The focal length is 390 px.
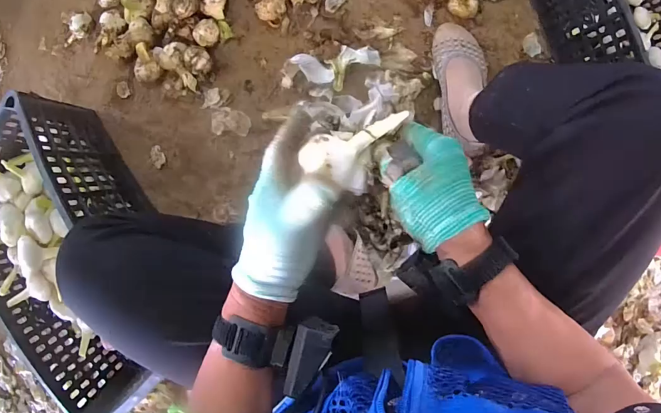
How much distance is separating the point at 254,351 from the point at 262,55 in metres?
0.484

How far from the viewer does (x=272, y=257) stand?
28.2cm

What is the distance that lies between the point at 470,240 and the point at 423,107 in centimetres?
39.9

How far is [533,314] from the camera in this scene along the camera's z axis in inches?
9.73

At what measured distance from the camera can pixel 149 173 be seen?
0.618m

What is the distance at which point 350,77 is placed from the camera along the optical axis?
1.980ft

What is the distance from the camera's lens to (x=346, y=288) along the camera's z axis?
50.9cm

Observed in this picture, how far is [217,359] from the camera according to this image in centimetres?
27.8

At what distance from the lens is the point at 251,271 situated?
28.0 cm

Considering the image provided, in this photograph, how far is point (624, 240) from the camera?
231mm

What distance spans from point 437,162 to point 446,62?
36.2 cm

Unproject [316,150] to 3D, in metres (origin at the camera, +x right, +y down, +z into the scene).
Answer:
(-0.011, -0.042, 0.287)

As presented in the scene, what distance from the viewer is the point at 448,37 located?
55.4cm

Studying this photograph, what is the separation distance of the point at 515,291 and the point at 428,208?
9.0 cm

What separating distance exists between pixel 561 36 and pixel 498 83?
26.3 cm

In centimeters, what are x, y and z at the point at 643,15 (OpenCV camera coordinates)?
(64.2, -39.4, 52.8)

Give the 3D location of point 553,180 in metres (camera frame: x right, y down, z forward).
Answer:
(0.184, -0.019, 0.282)
